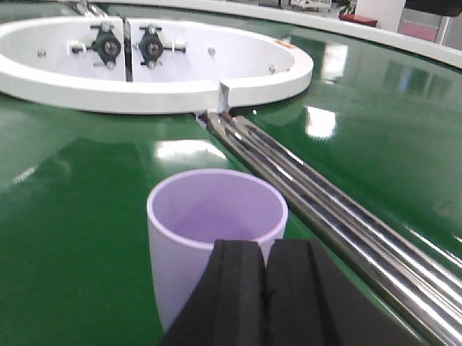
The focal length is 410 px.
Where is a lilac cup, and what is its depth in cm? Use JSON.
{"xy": [216, 227], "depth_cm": 27.4}
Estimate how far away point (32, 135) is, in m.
0.499
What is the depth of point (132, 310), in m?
0.285
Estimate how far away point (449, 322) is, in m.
0.312
